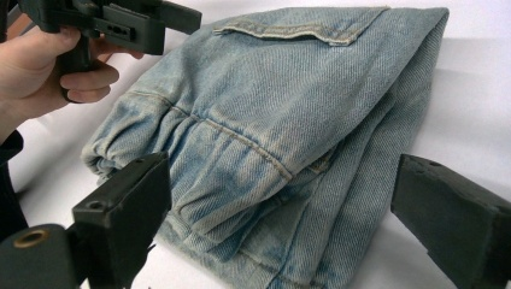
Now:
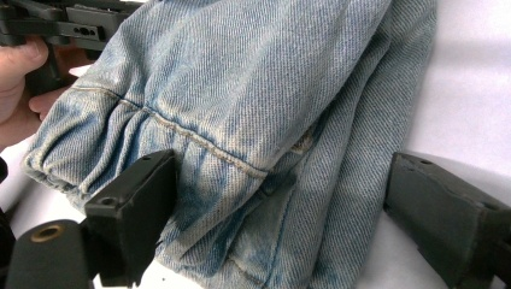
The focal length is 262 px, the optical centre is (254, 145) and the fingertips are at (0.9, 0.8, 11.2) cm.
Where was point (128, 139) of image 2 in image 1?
[177, 138]
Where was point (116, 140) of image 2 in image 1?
[166, 139]
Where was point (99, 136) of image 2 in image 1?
[153, 134]
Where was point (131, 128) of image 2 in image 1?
[181, 130]
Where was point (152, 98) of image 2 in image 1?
[203, 108]
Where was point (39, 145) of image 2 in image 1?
[104, 135]
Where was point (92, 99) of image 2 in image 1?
[151, 103]
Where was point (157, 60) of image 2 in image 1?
[210, 80]
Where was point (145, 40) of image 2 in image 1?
[199, 62]
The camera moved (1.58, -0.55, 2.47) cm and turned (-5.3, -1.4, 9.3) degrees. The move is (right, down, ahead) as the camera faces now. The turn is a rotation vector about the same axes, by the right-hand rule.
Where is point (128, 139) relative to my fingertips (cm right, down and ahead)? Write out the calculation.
Match in image 1: (177, 138)
Lens distortion: small
With the camera's turn undone = (177, 138) rotated by (5.3, 1.4, -9.3) degrees = (181, 126)
Shift in x = 181 − 128 = 53 px
Pixels from centre = 181 − 254 = -73 px
Depth = (focal length × move right − pixels from centre × move ahead) / shift = (262 × 1.58 − (-73) × 2.47) / 53 = (413.96 − (-180.31)) / 53 = 594.27 / 53 = 11.2 cm
Right of the camera = (x − centre x) × depth / focal length = (128 − 254) × 11.2 / 262 = -5.4 cm
Down from the camera = (y − centre y) × depth / focal length = (139 − 145) × 11.2 / 262 = -0.3 cm
Offset = (right, down, depth) − fingertips = (-5.4, -0.3, 11.2) − (0.9, 0.8, 11.2) = (-6.3, -1.1, 0.0) cm
Would the fingertips close on that exact spot? no
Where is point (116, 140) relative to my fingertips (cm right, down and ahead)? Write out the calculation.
Match in image 1: (166, 139)
Lens distortion: small
With the camera's turn undone = (166, 139) rotated by (5.3, 1.4, -9.3) degrees = (171, 129)
Shift in x = 171 − 116 = 55 px
Pixels from centre = 171 − 254 = -83 px
Depth = (focal length × move right − pixels from centre × move ahead) / shift = (262 × 1.58 − (-83) × 2.47) / 55 = (413.96 − (-205.01)) / 55 = 618.97 / 55 = 11.3 cm
Right of the camera = (x − centre x) × depth / focal length = (116 − 254) × 11.3 / 262 = -6.0 cm
Down from the camera = (y − centre y) × depth / focal length = (140 − 145) × 11.3 / 262 = -0.2 cm
Offset = (right, down, depth) − fingertips = (-6.0, -0.2, 11.3) − (0.9, 0.8, 11.2) = (-6.9, -1.0, 0.1) cm
Would the fingertips close on that exact spot? no
